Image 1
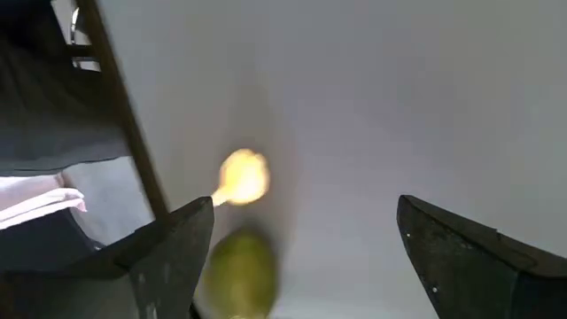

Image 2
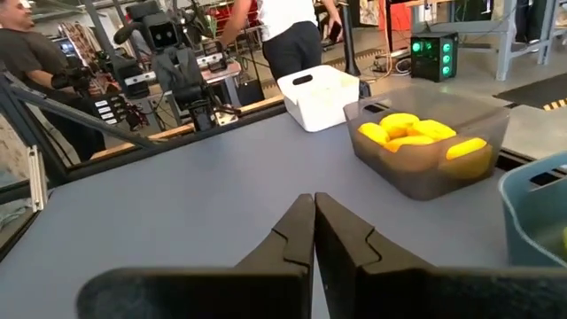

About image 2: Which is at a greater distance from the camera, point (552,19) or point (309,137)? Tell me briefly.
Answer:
Point (552,19) is further.
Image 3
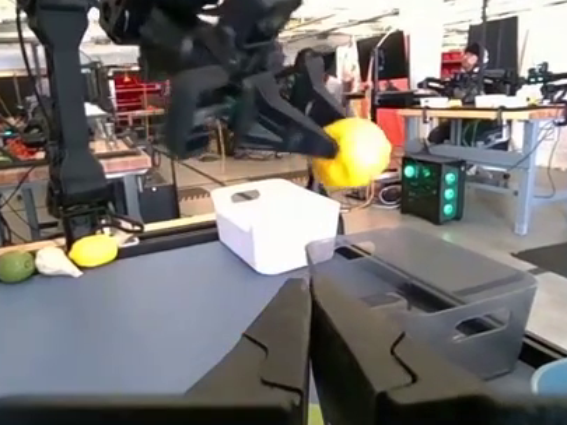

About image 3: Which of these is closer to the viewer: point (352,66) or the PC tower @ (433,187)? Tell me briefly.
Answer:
It's the PC tower @ (433,187).
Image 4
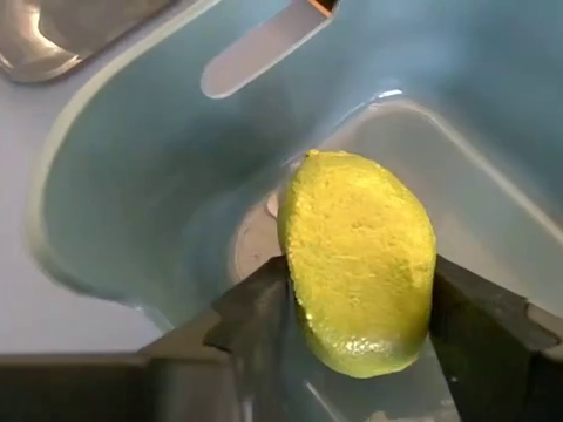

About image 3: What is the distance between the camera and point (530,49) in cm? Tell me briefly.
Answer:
Point (530,49) sits about 387.5 cm away.
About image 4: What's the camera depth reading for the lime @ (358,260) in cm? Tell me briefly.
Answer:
9.0 cm or so.
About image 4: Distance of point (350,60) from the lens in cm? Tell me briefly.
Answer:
Close to 13.7 cm.
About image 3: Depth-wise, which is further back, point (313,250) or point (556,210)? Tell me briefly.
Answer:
Farther: point (556,210)
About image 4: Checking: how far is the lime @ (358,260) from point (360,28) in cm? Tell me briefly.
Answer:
Looks like 8.3 cm.
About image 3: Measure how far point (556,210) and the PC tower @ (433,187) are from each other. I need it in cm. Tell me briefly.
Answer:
Close to 100.3 cm.
